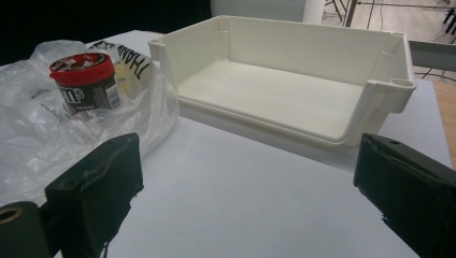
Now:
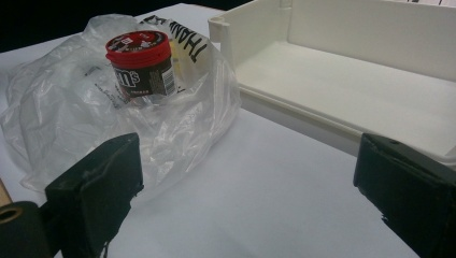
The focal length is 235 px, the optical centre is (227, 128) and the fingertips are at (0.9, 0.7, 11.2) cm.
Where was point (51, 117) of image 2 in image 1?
out of view
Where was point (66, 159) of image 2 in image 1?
[7, 171]
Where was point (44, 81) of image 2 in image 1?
out of view
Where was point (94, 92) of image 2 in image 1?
[40, 112]
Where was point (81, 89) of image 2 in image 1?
[26, 110]
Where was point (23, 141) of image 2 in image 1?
out of view
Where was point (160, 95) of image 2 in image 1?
[105, 109]
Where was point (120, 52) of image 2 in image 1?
[63, 71]
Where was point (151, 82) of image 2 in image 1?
[95, 98]
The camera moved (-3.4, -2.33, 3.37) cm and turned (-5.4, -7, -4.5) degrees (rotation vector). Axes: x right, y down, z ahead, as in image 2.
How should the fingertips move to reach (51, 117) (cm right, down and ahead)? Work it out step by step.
Match in image 1: out of view, so can't triangulate
Depth ≈ 19.6 cm
Right of the camera ≈ -14.9 cm
Down from the camera ≈ -0.9 cm
From the fingertips = (right, down, depth) − fingertips = (-14.9, -0.9, 19.6) − (0.9, 0.7, 11.2) = (-15.8, -1.6, 8.4) cm
Would the fingertips close on that exact spot? no
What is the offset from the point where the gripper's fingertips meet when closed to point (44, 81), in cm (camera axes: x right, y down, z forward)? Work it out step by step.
Match in image 1: out of view, so can't triangulate
Depth ≈ 22.2 cm
Right of the camera ≈ -17.5 cm
Down from the camera ≈ -4.5 cm
From the fingertips = (right, down, depth) − fingertips = (-17.5, -4.5, 22.2) − (0.9, 0.7, 11.2) = (-18.4, -5.2, 11.0) cm
Would the fingertips close on that exact spot? no
